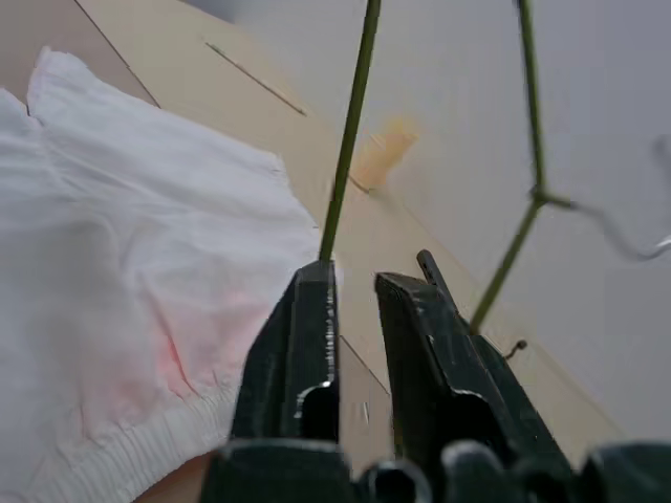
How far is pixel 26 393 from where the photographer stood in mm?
175

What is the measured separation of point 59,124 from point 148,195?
0.09 metres

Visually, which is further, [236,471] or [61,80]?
[61,80]

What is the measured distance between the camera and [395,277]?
0.300 ft

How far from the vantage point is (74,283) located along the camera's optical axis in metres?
0.23

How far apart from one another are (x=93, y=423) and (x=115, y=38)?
1.695 ft

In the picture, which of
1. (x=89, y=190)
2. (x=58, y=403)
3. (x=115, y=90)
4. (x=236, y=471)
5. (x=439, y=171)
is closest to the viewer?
(x=236, y=471)

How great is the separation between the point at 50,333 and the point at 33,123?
7.44 inches

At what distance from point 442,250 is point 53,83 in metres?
0.52

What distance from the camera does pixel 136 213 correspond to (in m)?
0.30

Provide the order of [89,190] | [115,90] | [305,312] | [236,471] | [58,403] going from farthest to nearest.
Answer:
[115,90] > [89,190] > [58,403] > [305,312] > [236,471]

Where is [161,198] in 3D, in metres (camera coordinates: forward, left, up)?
(0.332, 0.135, 0.041)

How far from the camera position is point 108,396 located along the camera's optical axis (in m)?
0.19

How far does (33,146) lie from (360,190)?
418 millimetres

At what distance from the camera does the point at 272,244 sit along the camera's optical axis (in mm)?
381

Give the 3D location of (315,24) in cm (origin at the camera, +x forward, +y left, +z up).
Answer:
(72.3, 2.6, 39.5)

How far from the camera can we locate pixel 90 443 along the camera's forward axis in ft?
0.58

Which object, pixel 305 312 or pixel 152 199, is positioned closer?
pixel 305 312

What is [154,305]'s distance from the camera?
249 millimetres

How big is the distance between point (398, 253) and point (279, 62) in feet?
1.52

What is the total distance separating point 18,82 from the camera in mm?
337

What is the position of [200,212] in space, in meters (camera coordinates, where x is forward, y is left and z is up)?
(0.352, 0.110, 0.032)

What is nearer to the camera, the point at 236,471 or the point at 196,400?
the point at 236,471
